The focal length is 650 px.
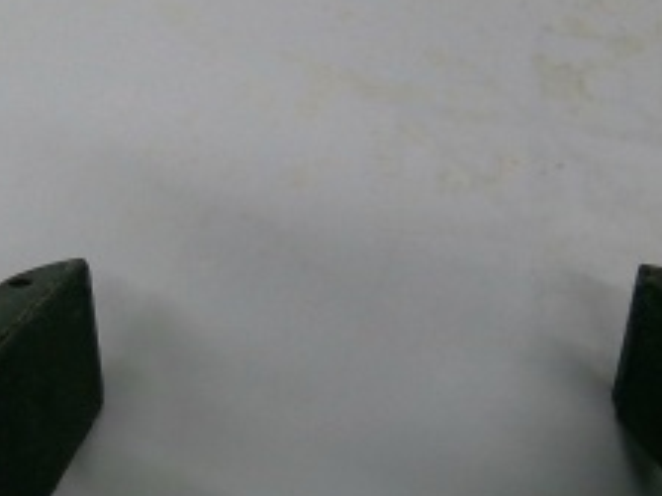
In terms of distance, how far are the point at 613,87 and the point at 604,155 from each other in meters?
0.02

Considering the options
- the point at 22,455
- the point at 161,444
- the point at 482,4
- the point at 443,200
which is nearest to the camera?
the point at 22,455

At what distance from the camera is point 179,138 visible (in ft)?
0.41

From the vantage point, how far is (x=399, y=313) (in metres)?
0.11

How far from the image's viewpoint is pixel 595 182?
126mm

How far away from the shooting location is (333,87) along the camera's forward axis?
0.13 metres

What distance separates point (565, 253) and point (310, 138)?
0.172ft

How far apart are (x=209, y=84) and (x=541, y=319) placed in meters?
0.08

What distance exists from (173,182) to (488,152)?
0.06 m

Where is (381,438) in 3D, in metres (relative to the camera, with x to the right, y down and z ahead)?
(0.008, 0.030, 0.101)

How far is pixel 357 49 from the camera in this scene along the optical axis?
0.14 metres

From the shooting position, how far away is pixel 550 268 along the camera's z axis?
0.383 ft

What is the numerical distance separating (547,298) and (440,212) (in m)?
0.02

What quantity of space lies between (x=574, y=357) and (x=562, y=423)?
1.2 centimetres

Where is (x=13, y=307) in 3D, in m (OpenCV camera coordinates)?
(-0.035, 0.007, 0.070)

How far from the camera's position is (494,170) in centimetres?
12.6

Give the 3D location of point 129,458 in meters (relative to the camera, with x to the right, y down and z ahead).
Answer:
(-0.031, 0.032, 0.097)

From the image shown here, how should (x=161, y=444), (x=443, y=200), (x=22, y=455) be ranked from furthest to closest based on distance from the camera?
(x=443, y=200)
(x=161, y=444)
(x=22, y=455)

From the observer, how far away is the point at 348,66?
13.7 centimetres

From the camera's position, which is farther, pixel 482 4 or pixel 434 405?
pixel 482 4

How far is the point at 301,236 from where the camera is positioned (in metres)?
0.12

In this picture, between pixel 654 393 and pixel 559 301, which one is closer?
pixel 654 393

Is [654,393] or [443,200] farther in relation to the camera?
[443,200]
